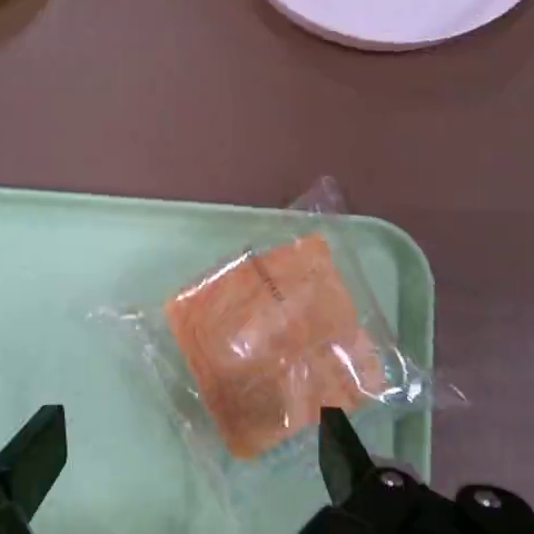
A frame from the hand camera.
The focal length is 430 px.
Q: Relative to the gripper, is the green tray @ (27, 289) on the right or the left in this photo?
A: Left.
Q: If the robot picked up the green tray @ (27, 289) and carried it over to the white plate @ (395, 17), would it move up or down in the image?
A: Up.
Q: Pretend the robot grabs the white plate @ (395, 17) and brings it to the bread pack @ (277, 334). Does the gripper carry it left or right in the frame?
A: Left.
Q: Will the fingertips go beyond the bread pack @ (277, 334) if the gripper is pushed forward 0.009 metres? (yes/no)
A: No.
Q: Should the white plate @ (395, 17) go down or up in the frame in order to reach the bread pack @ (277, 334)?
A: Down.
